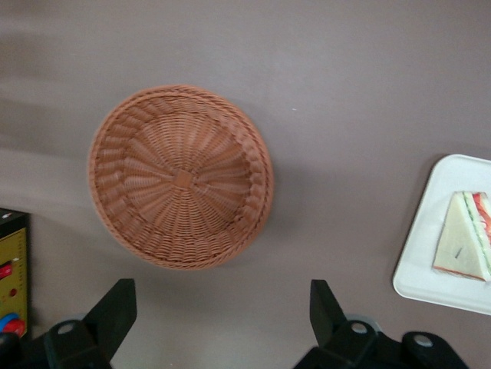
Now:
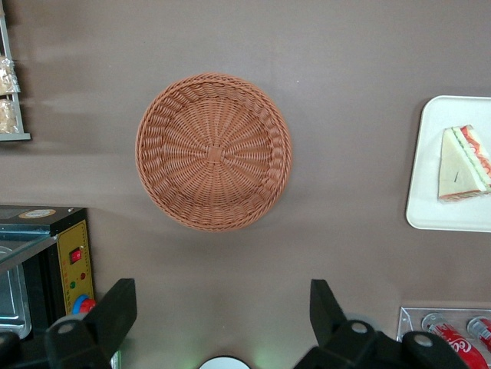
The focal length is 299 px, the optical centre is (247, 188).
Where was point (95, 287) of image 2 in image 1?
[31, 303]
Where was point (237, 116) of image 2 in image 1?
[216, 140]
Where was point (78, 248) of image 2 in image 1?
[10, 262]
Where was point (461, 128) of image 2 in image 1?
[473, 195]
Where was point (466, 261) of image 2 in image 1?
[451, 339]
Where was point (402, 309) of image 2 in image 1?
out of view
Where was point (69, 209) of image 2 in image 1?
[5, 215]
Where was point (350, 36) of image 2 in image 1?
[364, 66]
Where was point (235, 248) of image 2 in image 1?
[195, 285]
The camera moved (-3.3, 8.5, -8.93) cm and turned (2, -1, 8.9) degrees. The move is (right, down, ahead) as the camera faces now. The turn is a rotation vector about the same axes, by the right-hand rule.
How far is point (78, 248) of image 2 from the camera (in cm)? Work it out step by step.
Same point in image 1: (10, 262)
Lens distortion: small
Without the rotation = (10, 262) rotated by (-2, 1, -8.9) degrees = (31, 308)
Disparity in y = 308 − 248 = 60 px
Pixels from centre = 308 − 188 = 120 px
Depth = (focal length × move down − pixels from centre × move ahead) / disparity = (299 × 8.5 − 120 × (-8.93)) / 60 = (2541.5 − (-1071.6)) / 60 = 3613.1 / 60 = 60.2 cm
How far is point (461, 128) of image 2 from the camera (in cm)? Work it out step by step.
Same point in image 1: (473, 195)
Lens distortion: small
Without the rotation = (473, 195) rotated by (-2, 1, -8.9) degrees = (480, 170)
Disparity in y = 170 − 128 = 42 px
Pixels from centre = 170 − 188 = -18 px
Depth = (focal length × move down − pixels from centre × move ahead) / disparity = (299 × 8.5 − (-18) × (-8.93)) / 42 = (2541.5 − 160.74) / 42 = 2380.76 / 42 = 56.7 cm
